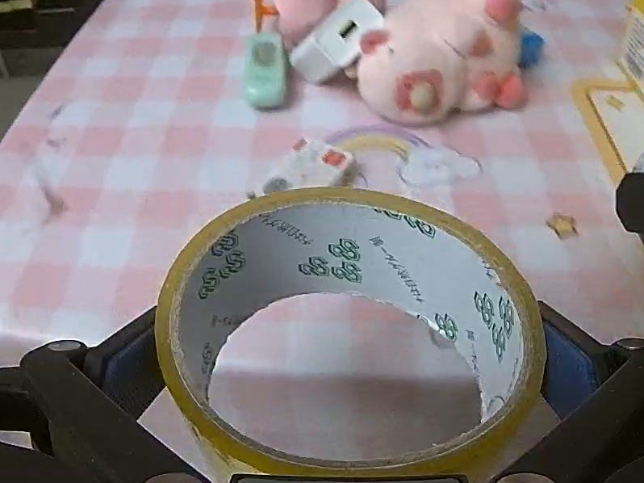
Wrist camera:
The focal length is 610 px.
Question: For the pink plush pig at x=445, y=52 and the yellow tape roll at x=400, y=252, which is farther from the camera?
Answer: I think the pink plush pig.

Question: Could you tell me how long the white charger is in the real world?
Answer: I'd put the white charger at 63 mm.

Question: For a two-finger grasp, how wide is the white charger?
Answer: My estimate is 30 mm.

